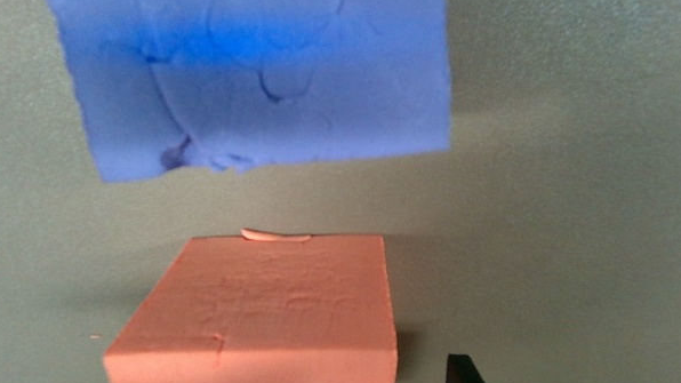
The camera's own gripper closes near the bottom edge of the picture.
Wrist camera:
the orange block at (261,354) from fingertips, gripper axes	7 millimeters left / 38 millimeters up / 67 millimeters back.
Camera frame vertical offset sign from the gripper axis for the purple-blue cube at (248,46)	Up.
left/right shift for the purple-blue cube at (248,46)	5 millimeters left.
